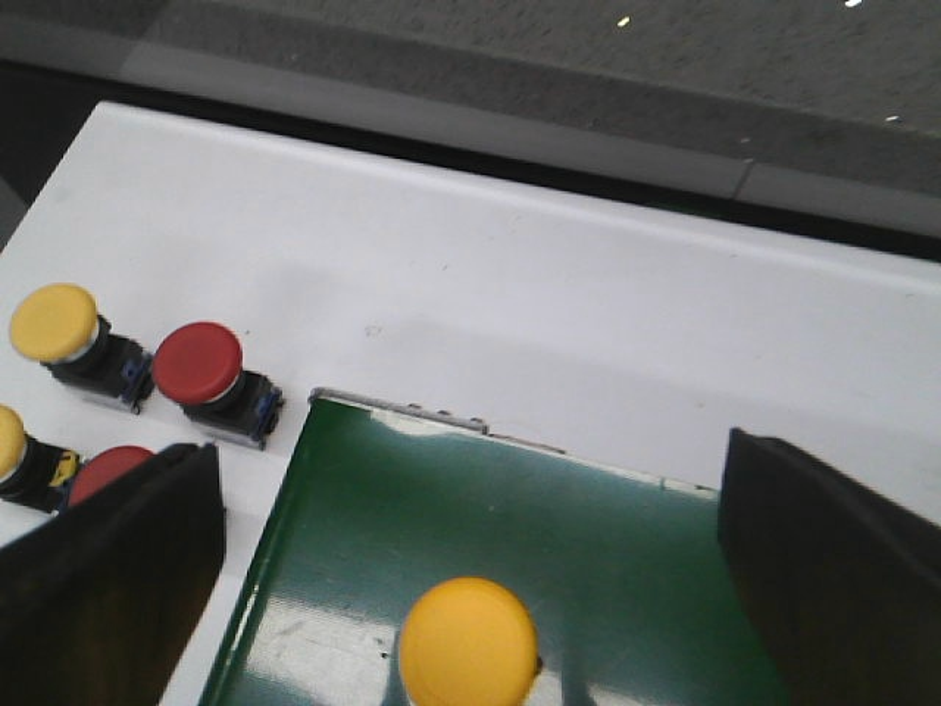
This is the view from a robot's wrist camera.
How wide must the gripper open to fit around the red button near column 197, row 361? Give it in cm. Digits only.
3.7
